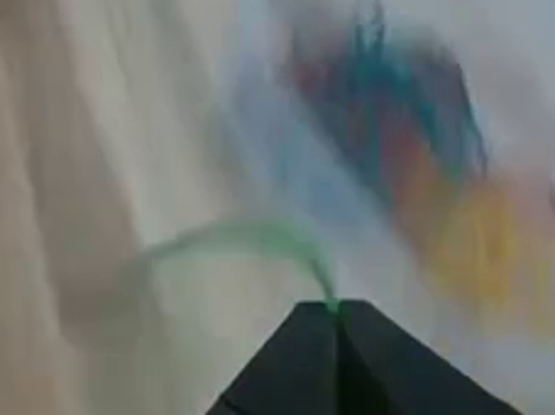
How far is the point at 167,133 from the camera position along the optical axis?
0.335m

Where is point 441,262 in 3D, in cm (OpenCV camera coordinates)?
(6.7, 2.3, 33.1)

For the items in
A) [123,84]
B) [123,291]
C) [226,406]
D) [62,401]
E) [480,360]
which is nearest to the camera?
[226,406]

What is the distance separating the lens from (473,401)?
2.98 inches

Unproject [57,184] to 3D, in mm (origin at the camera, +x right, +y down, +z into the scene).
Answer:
(-86, -9, 308)

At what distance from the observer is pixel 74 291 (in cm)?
28.5

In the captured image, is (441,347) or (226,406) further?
(441,347)

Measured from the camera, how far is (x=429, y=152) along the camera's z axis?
352 millimetres

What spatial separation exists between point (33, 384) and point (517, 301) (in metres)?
0.194

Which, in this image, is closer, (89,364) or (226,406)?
(226,406)

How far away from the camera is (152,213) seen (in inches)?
12.28

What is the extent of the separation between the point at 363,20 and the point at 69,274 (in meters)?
0.205

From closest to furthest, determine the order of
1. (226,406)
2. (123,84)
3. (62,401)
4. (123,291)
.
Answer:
(226,406) < (62,401) < (123,291) < (123,84)

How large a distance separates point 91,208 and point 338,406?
0.766ft

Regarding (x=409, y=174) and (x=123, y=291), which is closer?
(x=123, y=291)

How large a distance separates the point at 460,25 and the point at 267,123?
0.451 ft

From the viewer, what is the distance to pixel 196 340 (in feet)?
0.944

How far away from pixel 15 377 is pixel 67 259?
0.048 m

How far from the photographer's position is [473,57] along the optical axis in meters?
0.412

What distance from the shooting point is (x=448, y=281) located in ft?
1.074

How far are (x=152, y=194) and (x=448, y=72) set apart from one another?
0.512 ft

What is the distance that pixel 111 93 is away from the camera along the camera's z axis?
0.339 metres

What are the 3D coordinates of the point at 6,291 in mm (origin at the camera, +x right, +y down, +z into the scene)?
(-96, 30, 279)
